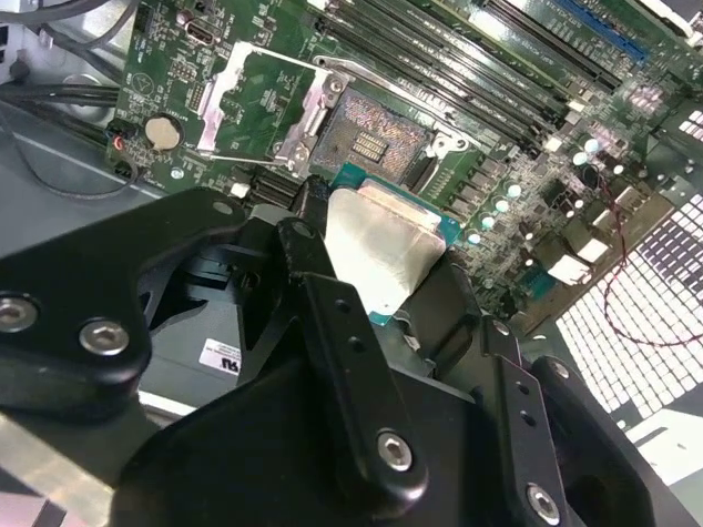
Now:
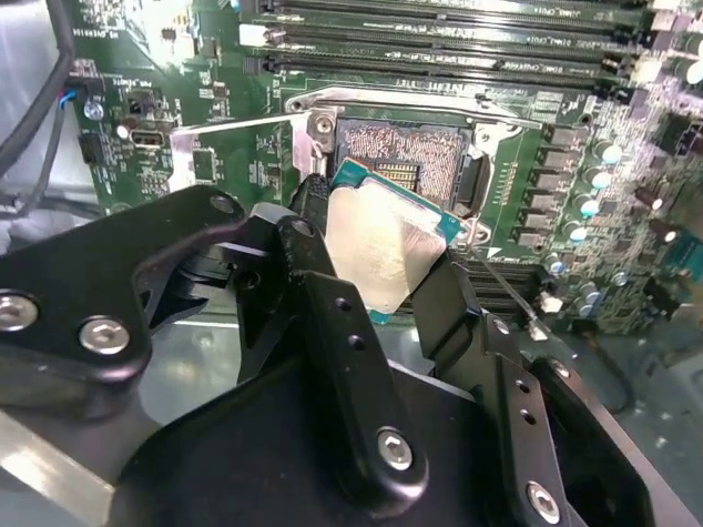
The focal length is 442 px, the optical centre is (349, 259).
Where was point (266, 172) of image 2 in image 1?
[276, 101]
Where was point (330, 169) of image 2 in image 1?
[327, 120]
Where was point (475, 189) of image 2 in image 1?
[419, 178]
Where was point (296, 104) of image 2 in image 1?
[321, 61]
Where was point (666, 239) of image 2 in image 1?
[526, 263]
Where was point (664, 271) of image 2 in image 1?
[518, 288]
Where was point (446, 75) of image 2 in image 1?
[432, 89]
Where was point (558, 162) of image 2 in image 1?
[480, 182]
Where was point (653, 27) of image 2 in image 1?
[566, 118]
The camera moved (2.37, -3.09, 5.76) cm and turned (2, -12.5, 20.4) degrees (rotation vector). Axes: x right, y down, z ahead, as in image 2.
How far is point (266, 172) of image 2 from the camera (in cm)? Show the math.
Match in image 1: (276, 101)
Lens distortion: small
Without the rotation = (276, 101) rotated by (-2, 12.5, -20.4) degrees = (325, 139)
Parallax in x = 325 − 266 = 59 px
Pixels from centre = 325 − 349 = -24 px
Depth = (focal length × move right − pixels from centre × move ahead) ÷ parallax = (442 × 2.37 − (-24) × 5.76) ÷ 59 = (1047.54 − (-138.24)) ÷ 59 = 1185.78 ÷ 59 = 20.1 cm
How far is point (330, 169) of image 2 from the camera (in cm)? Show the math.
Match in image 1: (327, 120)
Lens distortion: small
Without the rotation = (327, 120) rotated by (-2, 12.5, -20.4) degrees = (377, 136)
Parallax in x = 377 − 330 = 47 px
Pixels from centre = 377 − 349 = 28 px
Depth = (focal length × move right − pixels from centre × move ahead) ÷ parallax = (442 × 2.37 − 28 × 5.76) ÷ 47 = (1047.54 − 161.28) ÷ 47 = 886.26 ÷ 47 = 18.9 cm
